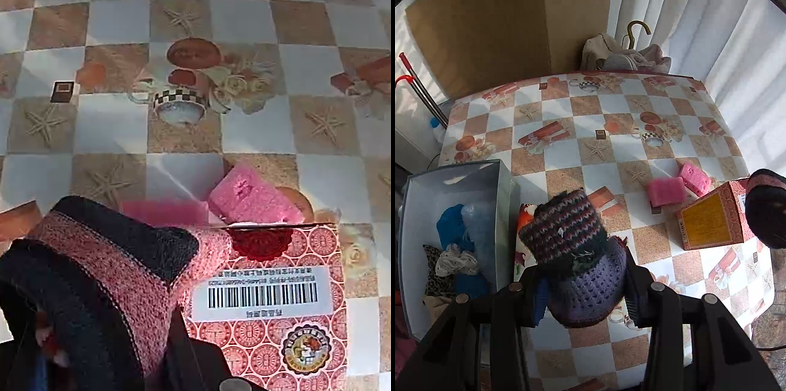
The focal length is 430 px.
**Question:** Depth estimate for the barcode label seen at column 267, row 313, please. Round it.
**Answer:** Around 18 cm

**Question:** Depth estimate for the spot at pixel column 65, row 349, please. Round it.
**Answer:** Around 9 cm

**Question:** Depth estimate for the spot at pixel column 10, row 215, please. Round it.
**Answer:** Around 34 cm

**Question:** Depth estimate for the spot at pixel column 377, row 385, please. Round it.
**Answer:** Around 31 cm

